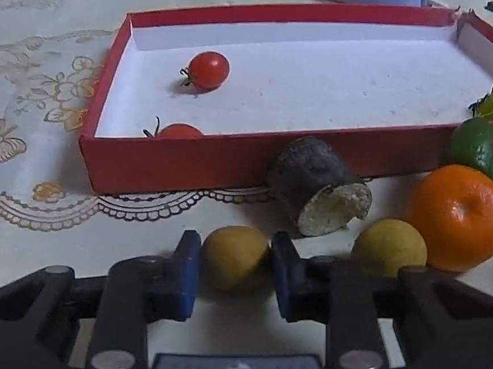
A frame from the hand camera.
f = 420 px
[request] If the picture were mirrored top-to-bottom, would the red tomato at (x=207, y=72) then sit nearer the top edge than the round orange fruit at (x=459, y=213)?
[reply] no
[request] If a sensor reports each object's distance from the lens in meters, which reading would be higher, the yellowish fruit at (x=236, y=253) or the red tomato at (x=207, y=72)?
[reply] the red tomato
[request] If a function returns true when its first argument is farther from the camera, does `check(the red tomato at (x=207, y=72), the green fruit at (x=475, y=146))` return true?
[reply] yes
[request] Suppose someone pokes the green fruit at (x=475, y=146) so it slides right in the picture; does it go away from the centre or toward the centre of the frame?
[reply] away from the centre
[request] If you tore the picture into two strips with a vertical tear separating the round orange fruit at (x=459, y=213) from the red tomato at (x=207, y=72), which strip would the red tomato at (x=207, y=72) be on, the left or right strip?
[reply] left
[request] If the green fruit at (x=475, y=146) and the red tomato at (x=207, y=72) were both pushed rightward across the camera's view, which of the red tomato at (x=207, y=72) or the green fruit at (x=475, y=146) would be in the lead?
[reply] the green fruit
